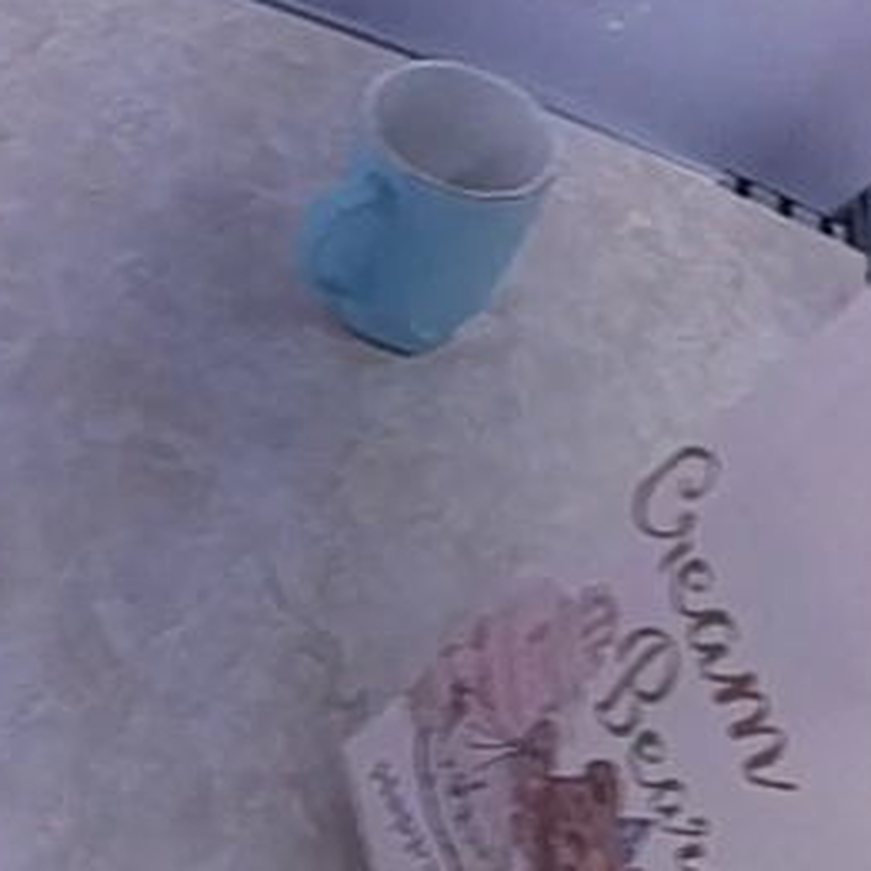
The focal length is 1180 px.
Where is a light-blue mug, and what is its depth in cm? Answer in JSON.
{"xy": [412, 245], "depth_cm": 45.7}
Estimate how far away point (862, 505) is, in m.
0.194
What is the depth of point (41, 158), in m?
0.525
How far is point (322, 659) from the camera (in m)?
0.434
